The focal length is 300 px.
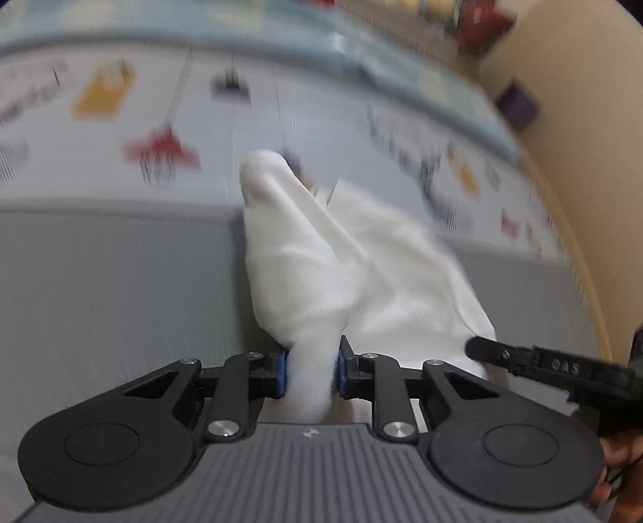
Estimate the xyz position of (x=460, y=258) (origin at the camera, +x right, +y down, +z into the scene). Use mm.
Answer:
(202, -20, 383)

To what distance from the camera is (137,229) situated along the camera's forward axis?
20.7cm

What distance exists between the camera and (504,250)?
47.2cm

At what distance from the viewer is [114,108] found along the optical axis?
243 mm

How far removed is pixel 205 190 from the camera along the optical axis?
25.2cm

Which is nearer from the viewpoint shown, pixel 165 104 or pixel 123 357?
pixel 123 357

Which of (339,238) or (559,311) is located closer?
(339,238)

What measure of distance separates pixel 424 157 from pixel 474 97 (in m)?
0.710

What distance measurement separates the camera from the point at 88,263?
0.581ft

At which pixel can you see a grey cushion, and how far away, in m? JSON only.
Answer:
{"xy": [100, 290], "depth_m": 0.175}

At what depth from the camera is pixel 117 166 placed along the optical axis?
220 millimetres

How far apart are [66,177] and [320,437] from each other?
0.943 ft

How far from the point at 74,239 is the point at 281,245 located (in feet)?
0.560

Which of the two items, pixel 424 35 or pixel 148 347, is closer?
pixel 148 347

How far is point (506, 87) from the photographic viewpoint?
101.8cm

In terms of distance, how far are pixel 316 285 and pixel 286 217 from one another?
0.042m

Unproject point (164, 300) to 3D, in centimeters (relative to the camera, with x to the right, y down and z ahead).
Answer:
(-10.8, 1.9, 19.5)

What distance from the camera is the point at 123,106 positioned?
250mm

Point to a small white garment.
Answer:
[361, 265]
